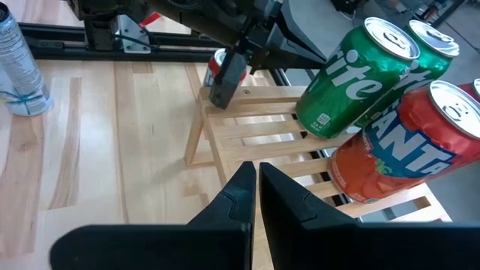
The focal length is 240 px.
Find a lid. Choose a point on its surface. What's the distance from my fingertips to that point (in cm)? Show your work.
Where the fingertips would meet: at (262, 174), depth ≈ 10.9 cm
Lid: at (388, 36), depth ≈ 20.6 cm
Ahead = object depth − fingertip depth = 20.6 − 10.9 = 9.7 cm
Right of the fingertips ≈ 11.8 cm
Down from the fingertips ≈ -10.1 cm
Total distance = √(ahead² + right² + down²) = √(9.7² + 11.8² + (-10.1)²) = 18.3 cm
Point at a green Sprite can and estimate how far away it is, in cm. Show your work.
Pixel: (367, 66)
Edges: (333, 55), (374, 101)
Apparent size = √((374 − 333)² + (101 − 55)²) = 62 px
True size ≈ 5.8 cm
Depth = focal length × true size / apparent size = 240 × 5.8 / 62 = 22.5 cm
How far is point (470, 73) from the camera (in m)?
3.052
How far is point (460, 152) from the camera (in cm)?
16.7
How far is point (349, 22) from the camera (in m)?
2.964
